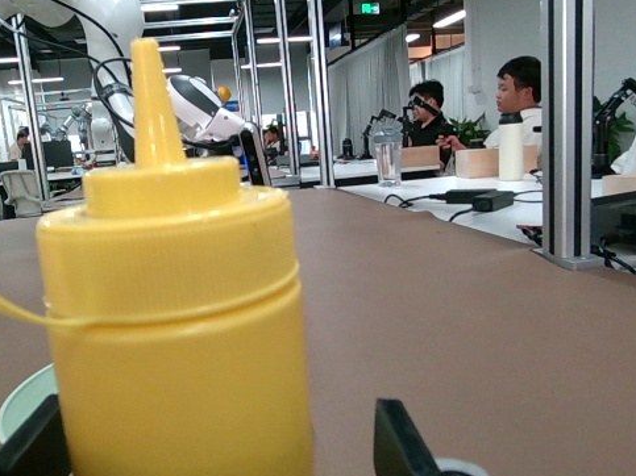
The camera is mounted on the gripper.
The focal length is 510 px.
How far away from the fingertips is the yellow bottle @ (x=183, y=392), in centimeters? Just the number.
6.7
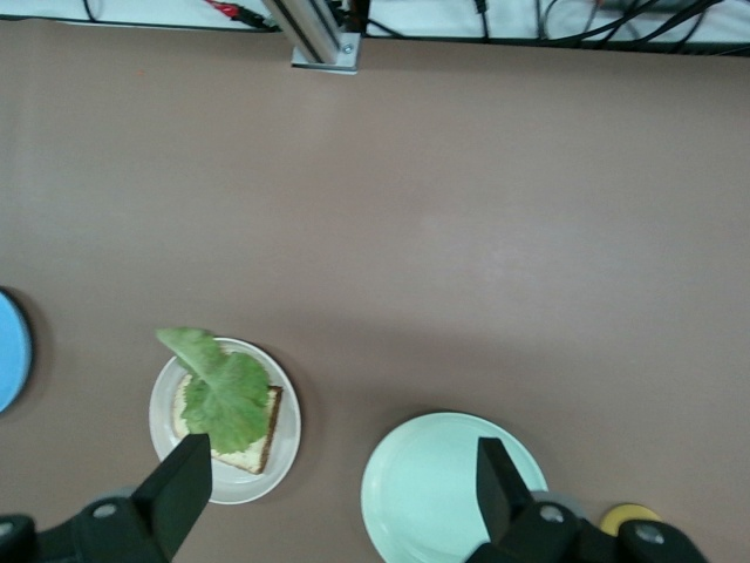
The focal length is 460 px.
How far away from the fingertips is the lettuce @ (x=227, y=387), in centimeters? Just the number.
41.2
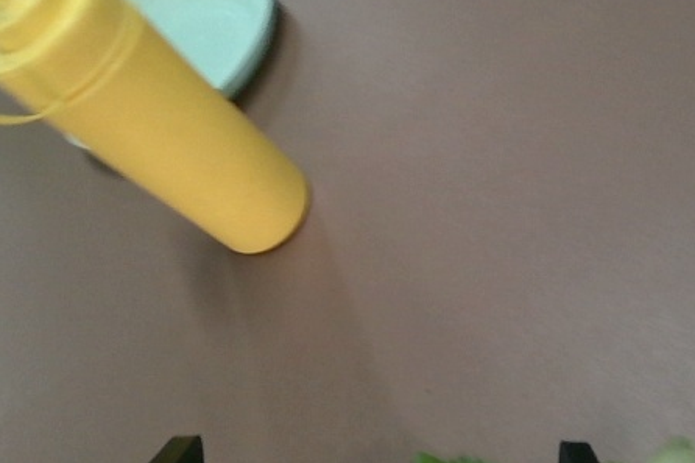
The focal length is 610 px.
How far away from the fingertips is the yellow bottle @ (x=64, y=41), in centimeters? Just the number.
19.1
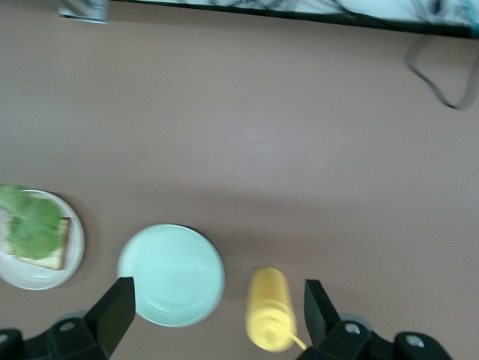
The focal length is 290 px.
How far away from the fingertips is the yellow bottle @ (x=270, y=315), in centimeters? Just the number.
26.4
